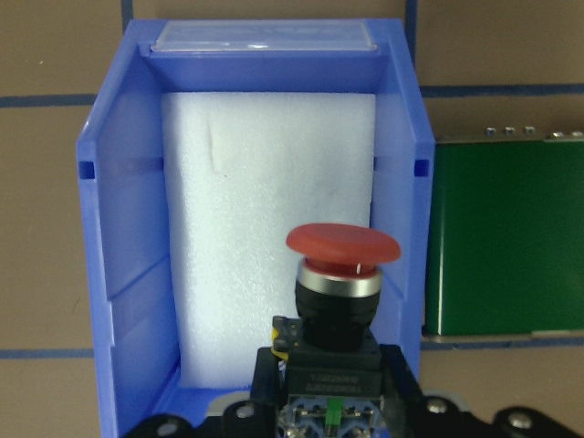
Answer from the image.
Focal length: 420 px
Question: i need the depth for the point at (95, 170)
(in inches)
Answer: Close to 9.8 in.

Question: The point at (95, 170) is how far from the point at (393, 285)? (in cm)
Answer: Approximately 19.4 cm.

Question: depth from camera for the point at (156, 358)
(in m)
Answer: Its depth is about 0.337 m.

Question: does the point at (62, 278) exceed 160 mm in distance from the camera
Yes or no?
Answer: Yes

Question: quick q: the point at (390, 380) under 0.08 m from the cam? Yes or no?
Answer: No

